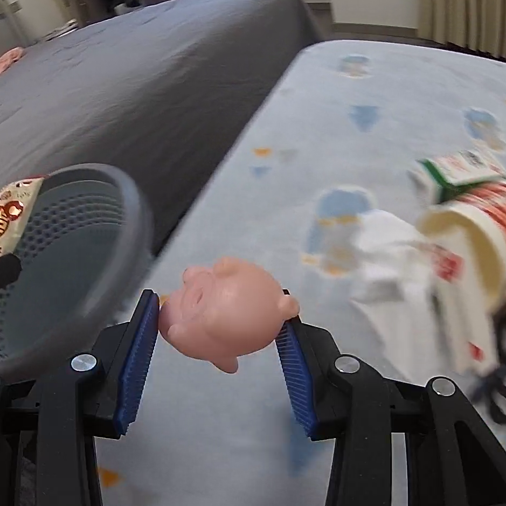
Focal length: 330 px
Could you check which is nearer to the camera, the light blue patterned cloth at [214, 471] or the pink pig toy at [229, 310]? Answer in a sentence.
Measured from the camera, the closer of the light blue patterned cloth at [214, 471] and the pink pig toy at [229, 310] is the pink pig toy.
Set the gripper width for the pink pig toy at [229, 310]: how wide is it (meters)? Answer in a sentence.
The breadth of the pink pig toy at [229, 310] is about 0.036 m.
